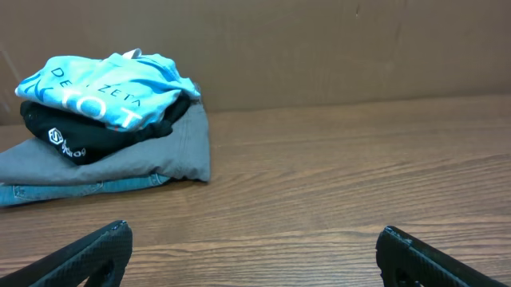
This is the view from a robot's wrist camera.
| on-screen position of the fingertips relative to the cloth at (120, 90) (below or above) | below |
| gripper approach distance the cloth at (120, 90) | 29 centimeters |
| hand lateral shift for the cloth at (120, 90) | left: 19 centimeters |
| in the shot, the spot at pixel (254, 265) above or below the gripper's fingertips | below |
